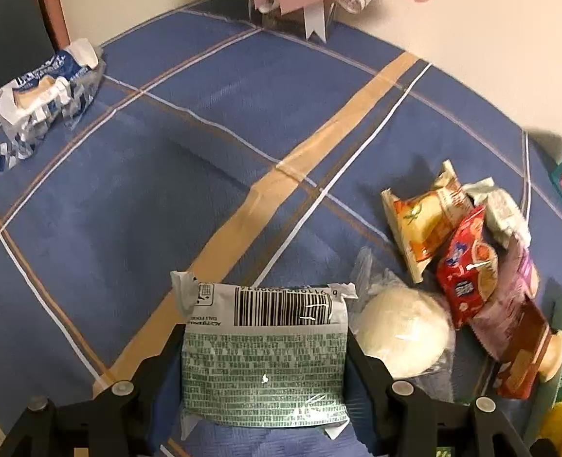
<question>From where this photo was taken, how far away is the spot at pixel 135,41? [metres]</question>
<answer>Around 0.360 m</answer>
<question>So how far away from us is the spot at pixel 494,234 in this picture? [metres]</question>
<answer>Around 0.238 m</answer>
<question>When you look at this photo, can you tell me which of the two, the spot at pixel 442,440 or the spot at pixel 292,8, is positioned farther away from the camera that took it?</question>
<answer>The spot at pixel 292,8</answer>
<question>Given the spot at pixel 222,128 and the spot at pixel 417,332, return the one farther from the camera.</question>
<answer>The spot at pixel 222,128</answer>
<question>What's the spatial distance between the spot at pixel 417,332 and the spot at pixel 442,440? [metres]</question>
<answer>Around 0.093 m</answer>
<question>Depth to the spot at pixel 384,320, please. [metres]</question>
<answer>Around 0.155 m</answer>
